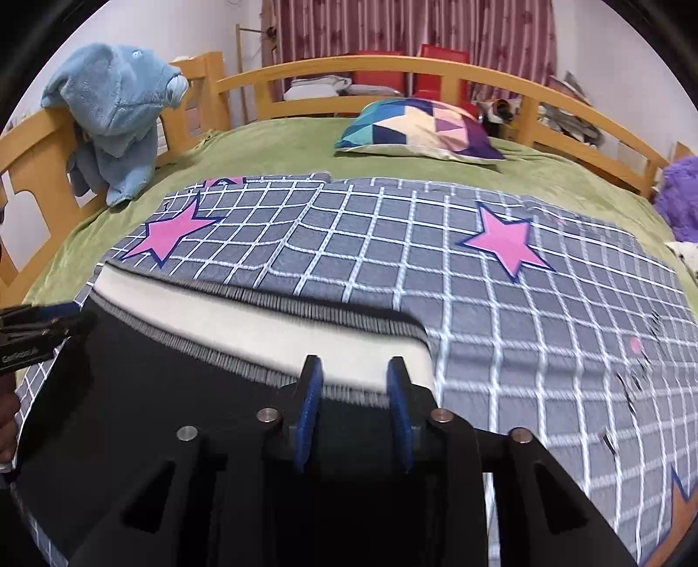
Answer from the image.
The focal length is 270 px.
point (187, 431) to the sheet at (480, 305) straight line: 22.9 cm.
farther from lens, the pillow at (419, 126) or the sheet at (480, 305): The pillow.
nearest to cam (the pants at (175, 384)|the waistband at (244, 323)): The pants.
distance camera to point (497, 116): 119.9 cm.
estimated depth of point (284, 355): 18.3 cm.
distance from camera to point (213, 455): 6.2 cm.
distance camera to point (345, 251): 27.9 cm.
